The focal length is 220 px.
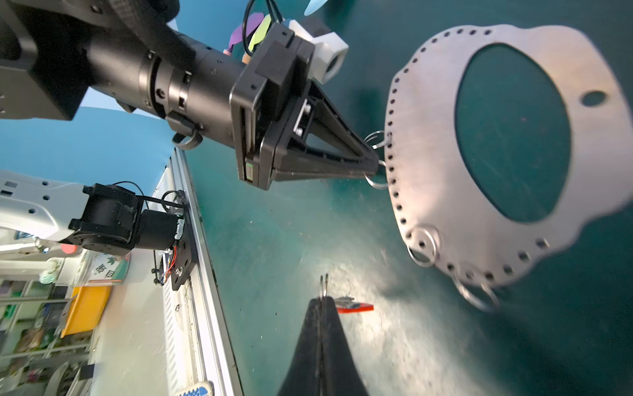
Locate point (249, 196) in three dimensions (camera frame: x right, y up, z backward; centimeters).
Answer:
(-9.5, -2.0, -30.6)

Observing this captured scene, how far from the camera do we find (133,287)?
523 mm

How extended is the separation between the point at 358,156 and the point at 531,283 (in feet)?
0.384

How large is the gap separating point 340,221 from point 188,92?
0.467 feet

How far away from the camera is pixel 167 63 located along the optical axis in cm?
13.3

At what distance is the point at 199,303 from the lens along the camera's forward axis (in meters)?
0.314

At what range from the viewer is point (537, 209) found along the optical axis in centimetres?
11.6

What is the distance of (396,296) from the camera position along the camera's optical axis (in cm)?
14.8

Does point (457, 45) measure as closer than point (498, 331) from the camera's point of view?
No

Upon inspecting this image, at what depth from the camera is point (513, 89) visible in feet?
0.450

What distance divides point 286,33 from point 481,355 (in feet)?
0.648

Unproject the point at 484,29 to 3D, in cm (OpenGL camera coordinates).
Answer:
(11.9, 10.1, -15.8)

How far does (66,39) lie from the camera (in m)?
0.122

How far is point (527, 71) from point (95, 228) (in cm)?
48.0

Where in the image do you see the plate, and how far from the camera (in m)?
(428, 144), 0.161 m

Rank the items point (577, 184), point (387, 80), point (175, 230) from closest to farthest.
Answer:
point (577, 184) → point (387, 80) → point (175, 230)

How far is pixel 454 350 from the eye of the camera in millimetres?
122

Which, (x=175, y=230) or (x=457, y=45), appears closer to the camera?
(x=457, y=45)
